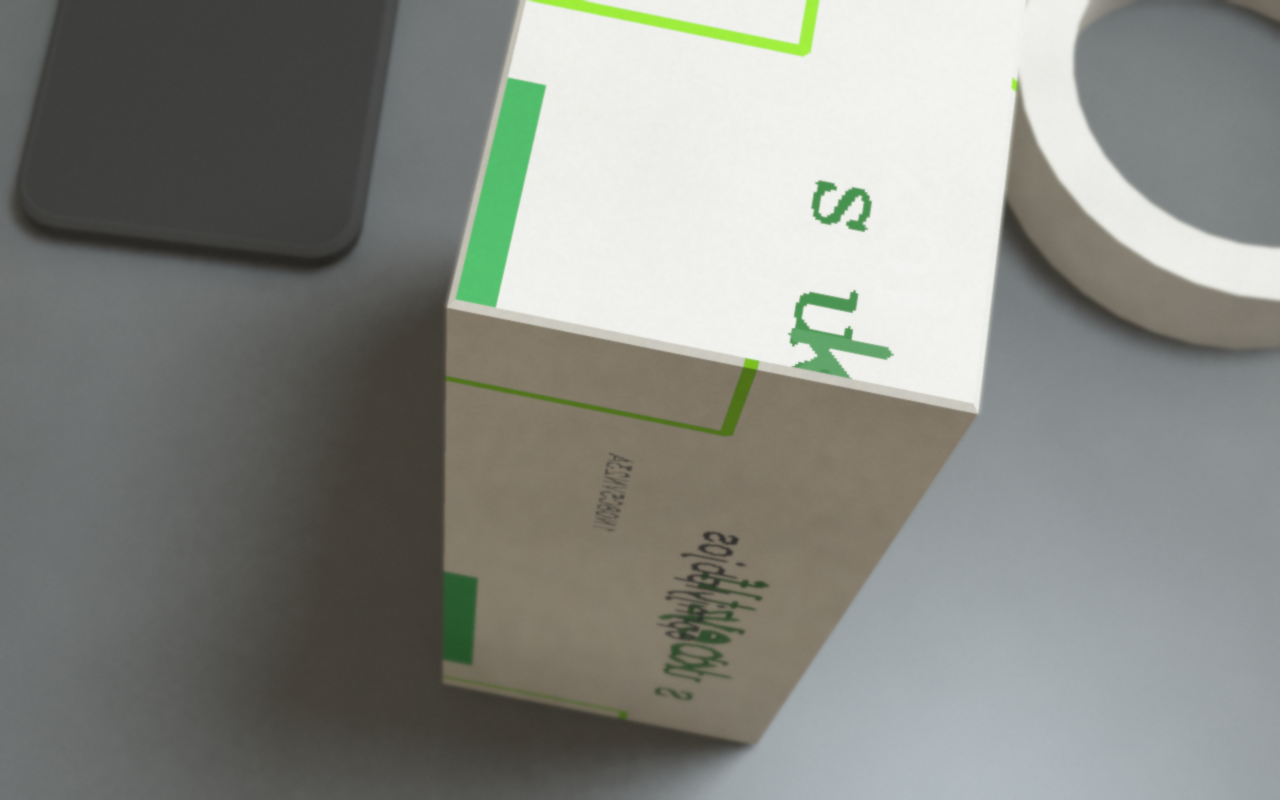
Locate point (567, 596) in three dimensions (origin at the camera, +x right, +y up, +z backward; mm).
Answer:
(-11, -31, -309)

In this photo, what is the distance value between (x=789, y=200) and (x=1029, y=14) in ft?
0.675

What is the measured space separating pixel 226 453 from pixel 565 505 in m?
0.135

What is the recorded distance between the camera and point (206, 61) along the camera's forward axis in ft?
1.344

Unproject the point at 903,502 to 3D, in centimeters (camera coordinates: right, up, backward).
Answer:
(3.3, -1.3, -24.8)

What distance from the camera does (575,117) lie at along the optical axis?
0.229m

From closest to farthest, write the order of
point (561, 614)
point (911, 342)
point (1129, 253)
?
1. point (911, 342)
2. point (561, 614)
3. point (1129, 253)

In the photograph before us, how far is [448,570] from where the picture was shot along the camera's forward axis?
30.7 centimetres

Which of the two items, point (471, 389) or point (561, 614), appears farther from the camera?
point (561, 614)

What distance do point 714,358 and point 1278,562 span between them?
0.218m

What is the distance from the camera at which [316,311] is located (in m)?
0.399

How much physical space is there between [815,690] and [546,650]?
6.5cm

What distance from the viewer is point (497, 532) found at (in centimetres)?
28.6

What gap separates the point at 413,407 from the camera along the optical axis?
39.3cm

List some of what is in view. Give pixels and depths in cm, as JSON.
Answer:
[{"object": "box", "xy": [712, 337], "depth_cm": 22.0}]

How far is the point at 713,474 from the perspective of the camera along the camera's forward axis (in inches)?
9.88

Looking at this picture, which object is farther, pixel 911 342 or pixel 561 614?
pixel 561 614

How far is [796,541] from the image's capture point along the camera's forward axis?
26.8 centimetres
